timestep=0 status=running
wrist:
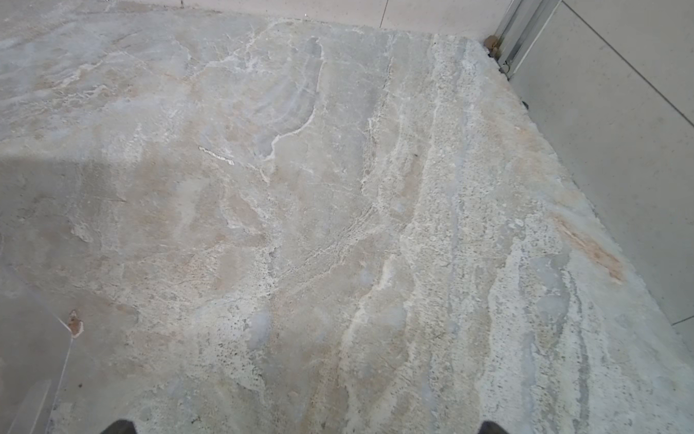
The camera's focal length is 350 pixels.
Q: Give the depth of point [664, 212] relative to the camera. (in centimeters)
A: 32.0 cm.
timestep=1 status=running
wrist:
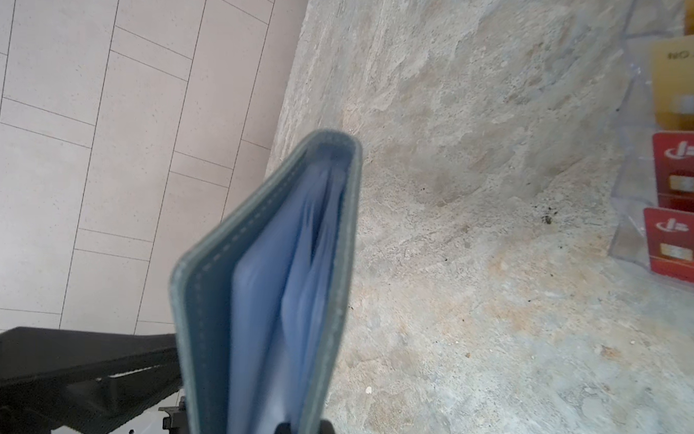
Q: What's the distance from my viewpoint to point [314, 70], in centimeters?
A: 59.1 cm.
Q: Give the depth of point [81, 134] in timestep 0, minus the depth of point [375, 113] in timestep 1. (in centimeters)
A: -22.6 cm.
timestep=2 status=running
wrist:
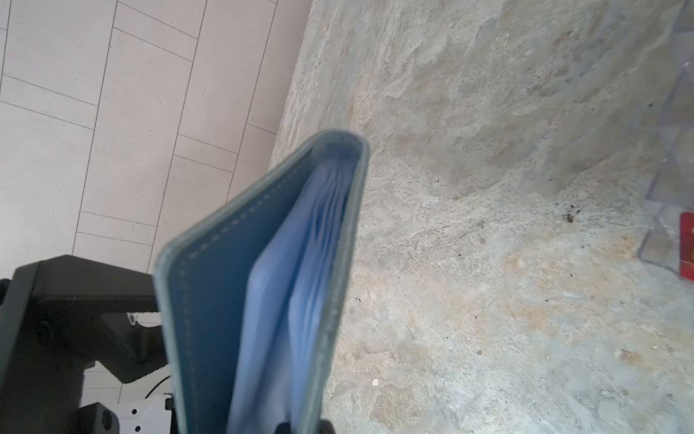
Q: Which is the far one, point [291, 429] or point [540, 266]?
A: Point [540, 266].
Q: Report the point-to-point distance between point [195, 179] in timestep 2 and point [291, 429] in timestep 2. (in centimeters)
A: 65.6 cm.
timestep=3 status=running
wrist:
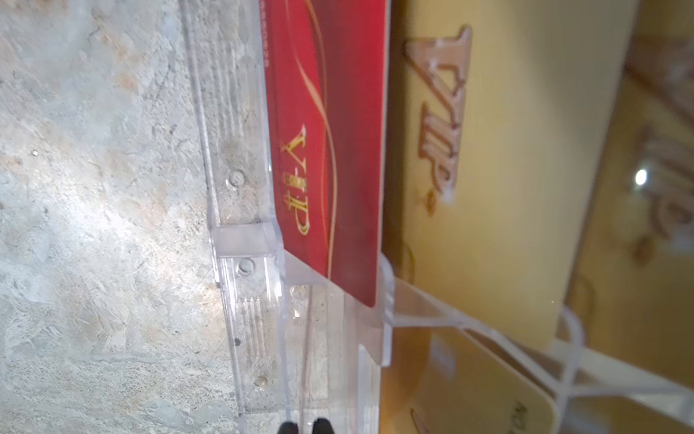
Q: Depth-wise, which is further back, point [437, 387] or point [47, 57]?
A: Point [47, 57].
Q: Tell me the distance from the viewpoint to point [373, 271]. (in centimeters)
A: 7.9 cm.
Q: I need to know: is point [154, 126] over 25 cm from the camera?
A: No.
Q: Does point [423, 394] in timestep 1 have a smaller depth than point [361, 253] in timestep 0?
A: No.
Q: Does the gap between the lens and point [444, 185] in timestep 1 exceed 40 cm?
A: No.
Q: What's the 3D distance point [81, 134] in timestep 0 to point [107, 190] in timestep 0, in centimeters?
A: 5.3 cm.
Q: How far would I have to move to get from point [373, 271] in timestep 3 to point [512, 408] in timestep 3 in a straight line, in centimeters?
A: 3.7 cm.
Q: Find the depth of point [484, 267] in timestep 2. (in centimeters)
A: 29.1 cm.
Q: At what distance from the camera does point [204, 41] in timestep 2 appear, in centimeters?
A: 62.2 cm.
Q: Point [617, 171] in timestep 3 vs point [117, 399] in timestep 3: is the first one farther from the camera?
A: No.
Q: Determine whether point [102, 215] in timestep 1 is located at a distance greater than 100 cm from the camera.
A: No.
